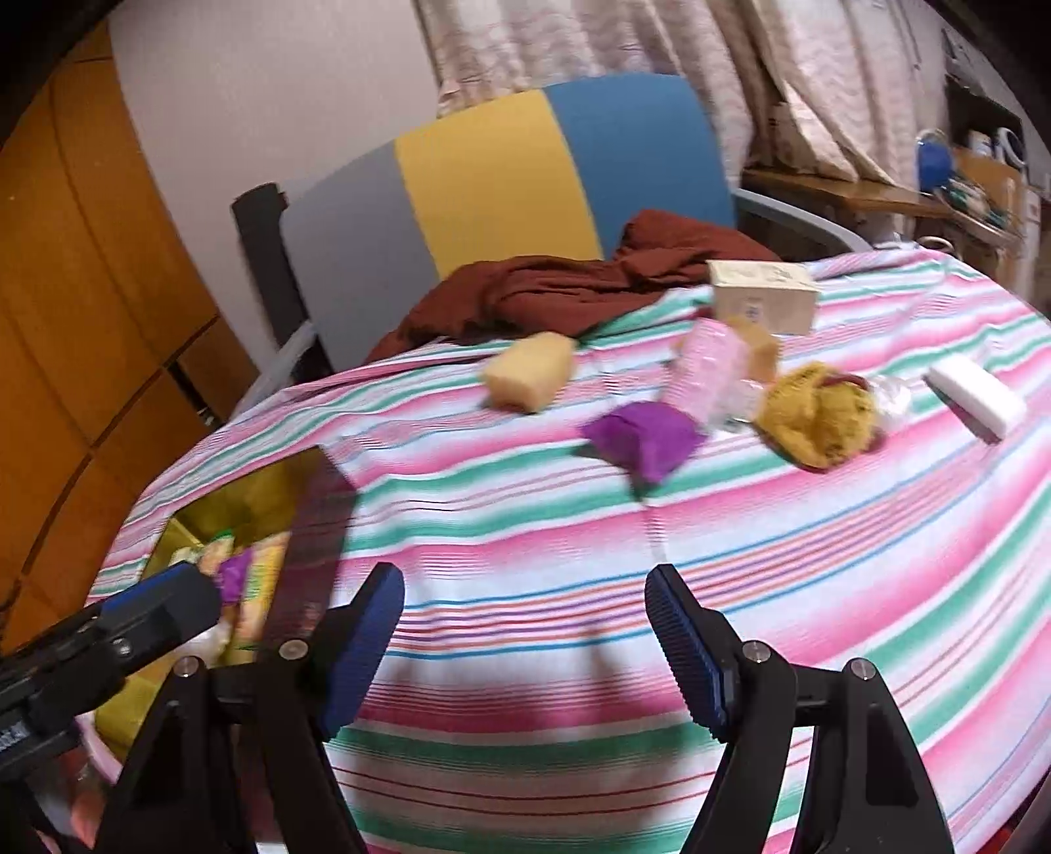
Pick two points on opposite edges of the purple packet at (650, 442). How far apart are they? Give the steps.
Physical span ≈ 4.7 cm
Edge pixels: (620, 407), (674, 469)
Span in pixels = √((674 - 620)² + (469 - 407)²) = 82 px
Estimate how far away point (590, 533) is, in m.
0.216
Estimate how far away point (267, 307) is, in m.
0.996
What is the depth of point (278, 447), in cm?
43.4
